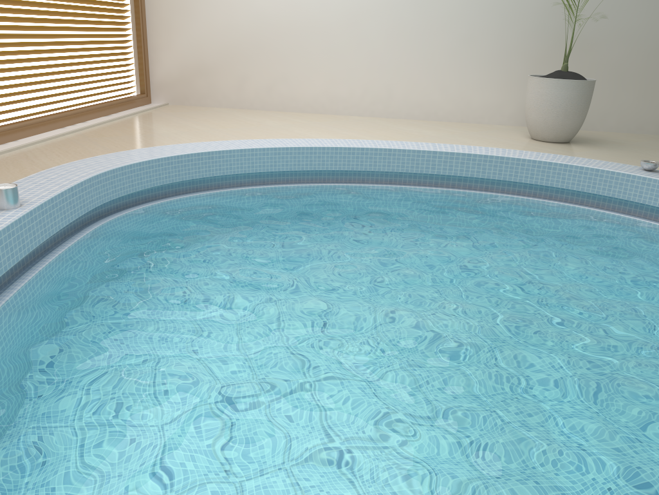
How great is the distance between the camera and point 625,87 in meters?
6.70

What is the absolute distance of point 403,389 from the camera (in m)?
2.14

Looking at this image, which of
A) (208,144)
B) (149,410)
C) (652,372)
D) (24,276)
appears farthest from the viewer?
(208,144)

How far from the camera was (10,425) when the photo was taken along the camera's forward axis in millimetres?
1851

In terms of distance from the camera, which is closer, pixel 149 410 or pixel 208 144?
pixel 149 410

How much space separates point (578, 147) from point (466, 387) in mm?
4360

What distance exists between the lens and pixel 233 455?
177 centimetres

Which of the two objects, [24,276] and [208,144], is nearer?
[24,276]

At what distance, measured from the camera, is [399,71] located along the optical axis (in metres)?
6.94

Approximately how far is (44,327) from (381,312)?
4.91 feet

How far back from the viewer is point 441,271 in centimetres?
324

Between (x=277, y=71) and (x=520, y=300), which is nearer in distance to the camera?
(x=520, y=300)

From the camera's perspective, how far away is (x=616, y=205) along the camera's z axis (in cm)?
454

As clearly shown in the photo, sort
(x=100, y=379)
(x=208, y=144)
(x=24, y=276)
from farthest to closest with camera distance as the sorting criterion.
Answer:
(x=208, y=144) > (x=24, y=276) > (x=100, y=379)

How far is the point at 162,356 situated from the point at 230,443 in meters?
0.61

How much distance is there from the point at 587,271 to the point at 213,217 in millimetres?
2418

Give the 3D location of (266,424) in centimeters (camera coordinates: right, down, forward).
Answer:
(-21, 59, 192)

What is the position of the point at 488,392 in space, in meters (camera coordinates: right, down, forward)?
(0.60, 0.54, 2.15)

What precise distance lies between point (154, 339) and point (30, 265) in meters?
1.12

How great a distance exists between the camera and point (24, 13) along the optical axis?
17.2 ft

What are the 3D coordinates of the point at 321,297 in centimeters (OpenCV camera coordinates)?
(-4, 25, 285)

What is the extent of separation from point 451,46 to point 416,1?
658 millimetres

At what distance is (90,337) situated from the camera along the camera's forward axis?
94.0 inches
